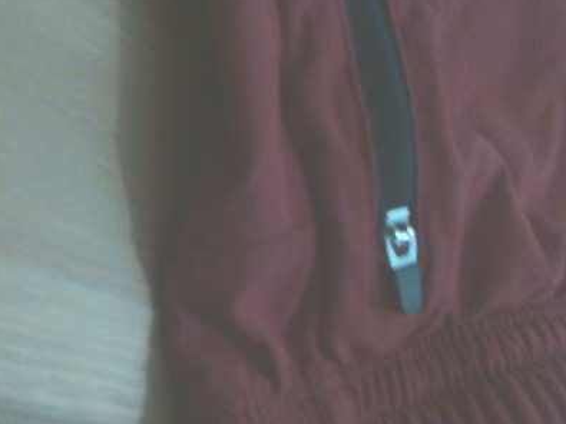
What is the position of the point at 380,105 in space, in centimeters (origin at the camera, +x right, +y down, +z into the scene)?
(1.8, -1.9, 16.1)

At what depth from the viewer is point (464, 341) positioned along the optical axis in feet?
0.61

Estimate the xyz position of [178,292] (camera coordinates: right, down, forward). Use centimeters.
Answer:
(-1.8, 1.4, 15.0)

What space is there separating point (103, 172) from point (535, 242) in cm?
9.9

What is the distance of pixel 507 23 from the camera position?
21.3cm

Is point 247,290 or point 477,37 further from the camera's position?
point 477,37

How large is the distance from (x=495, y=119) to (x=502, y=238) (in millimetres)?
33

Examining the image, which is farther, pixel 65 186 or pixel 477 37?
pixel 477 37

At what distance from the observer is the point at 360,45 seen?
6.29 inches

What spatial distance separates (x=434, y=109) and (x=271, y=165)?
0.04 metres

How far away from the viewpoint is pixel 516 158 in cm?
21.1

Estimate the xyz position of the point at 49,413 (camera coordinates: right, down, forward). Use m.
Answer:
(-0.038, 0.033, 0.137)

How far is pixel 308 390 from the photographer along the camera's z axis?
162 mm

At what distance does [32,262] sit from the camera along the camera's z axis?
0.439 ft

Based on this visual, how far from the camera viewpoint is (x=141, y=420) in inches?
5.94

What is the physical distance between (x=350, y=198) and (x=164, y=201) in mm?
34

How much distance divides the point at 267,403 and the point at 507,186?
0.244 ft

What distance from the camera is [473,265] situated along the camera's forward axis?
0.614 ft

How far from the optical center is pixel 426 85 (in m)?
0.17

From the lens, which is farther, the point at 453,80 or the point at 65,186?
the point at 453,80
